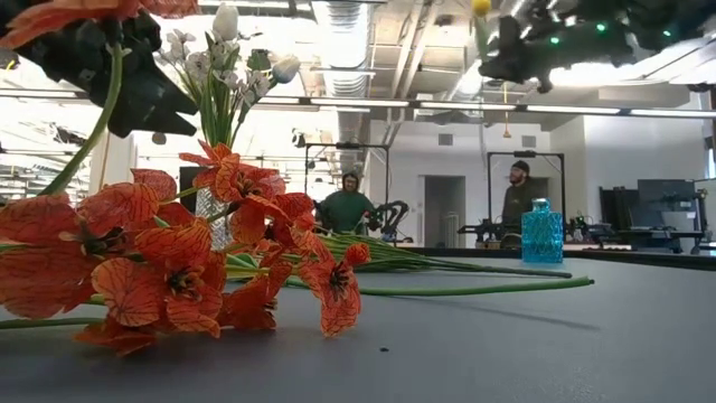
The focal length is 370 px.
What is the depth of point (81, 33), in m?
0.304
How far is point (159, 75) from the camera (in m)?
0.375
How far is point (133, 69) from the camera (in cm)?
36.1
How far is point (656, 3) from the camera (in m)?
0.443
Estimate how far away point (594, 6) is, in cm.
51.2
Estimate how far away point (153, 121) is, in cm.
42.8
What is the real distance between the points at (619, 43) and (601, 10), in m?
0.066
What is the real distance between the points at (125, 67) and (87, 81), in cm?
5.1
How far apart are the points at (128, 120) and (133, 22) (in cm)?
12.0
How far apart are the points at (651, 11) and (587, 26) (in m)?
0.073
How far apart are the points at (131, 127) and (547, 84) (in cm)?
63.1
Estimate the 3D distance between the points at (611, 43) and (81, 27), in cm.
60.9
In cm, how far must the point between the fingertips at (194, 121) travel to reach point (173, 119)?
3.6
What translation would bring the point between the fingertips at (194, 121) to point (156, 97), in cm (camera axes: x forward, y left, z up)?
-4.9, 1.7, 1.3
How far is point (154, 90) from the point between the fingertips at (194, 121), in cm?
5.5
